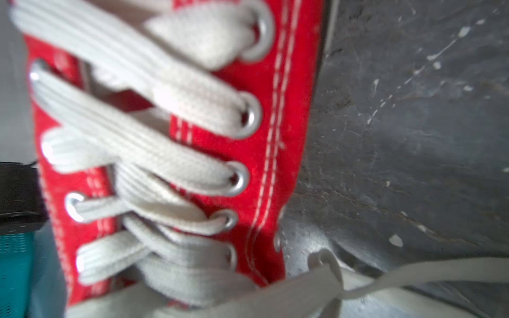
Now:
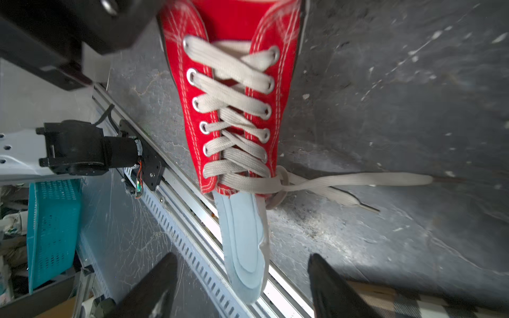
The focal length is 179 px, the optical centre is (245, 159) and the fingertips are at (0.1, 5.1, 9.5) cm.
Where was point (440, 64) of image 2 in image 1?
[477, 70]
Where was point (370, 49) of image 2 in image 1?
[372, 56]
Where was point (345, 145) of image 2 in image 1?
[351, 185]
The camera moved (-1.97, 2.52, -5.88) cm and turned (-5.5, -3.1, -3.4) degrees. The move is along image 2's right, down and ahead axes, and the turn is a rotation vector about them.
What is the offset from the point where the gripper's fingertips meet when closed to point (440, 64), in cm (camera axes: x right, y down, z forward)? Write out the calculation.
Same point in image 1: (477, 70)
Lens distortion: small
Without the rotation = (477, 70) rotated by (5.5, 3.1, 3.4) degrees = (525, 56)
Disparity in x = 525 - 440 = 85 px
Pixels from centre = 525 - 245 = 280 px
Depth = (focal length * move right - pixels from centre * move ahead) / disparity = (179 * (-1.97) - 280 * (-5.88)) / 85 = (-352.63 - (-1646.4)) / 85 = 1293.77 / 85 = 15.2 cm
Right of the camera ~ 16.7 cm
Down from the camera ~ -7.6 cm
From the fingertips = (right, down, depth) - fingertips = (16.7, -7.6, 15.2) - (0.1, 5.1, 9.5) = (16.6, -12.7, 5.7) cm
Between the fingers? no
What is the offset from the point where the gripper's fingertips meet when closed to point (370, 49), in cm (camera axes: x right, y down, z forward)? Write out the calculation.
Same point in image 1: (372, 56)
Lens distortion: small
Without the rotation = (372, 56) rotated by (5.5, 3.1, 3.4) degrees = (403, 36)
Disparity in x = 403 - 370 = 33 px
Pixels from centre = 403 - 245 = 158 px
Depth = (focal length * move right - pixels from centre * move ahead) / disparity = (179 * (-1.97) - 158 * (-5.88)) / 33 = (-352.63 - (-929.04)) / 33 = 576.41 / 33 = 17.5 cm
Right of the camera ~ 12.3 cm
Down from the camera ~ -10.0 cm
From the fingertips = (right, down, depth) - fingertips = (12.3, -10.0, 17.5) - (0.1, 5.1, 9.5) = (12.2, -15.1, 8.0) cm
Between the fingers? no
